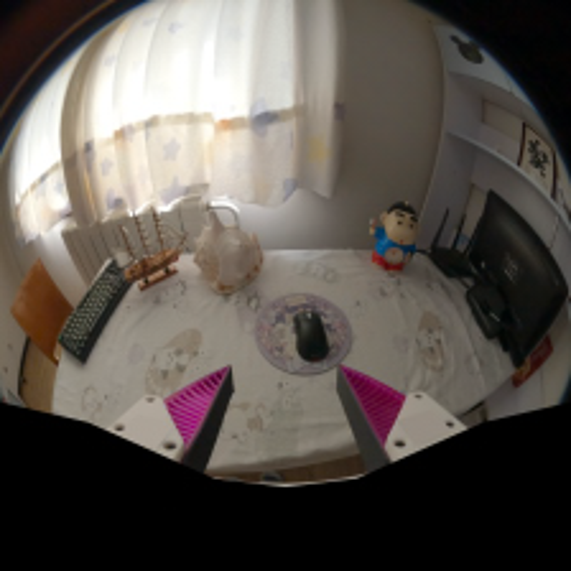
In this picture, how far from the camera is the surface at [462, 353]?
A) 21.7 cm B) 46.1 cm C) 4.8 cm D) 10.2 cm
B)
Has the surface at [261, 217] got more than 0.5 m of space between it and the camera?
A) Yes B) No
A)
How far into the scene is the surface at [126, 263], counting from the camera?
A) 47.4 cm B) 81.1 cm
A)
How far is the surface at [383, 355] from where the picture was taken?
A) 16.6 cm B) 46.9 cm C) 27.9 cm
B)
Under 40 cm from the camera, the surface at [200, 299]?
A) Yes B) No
B)
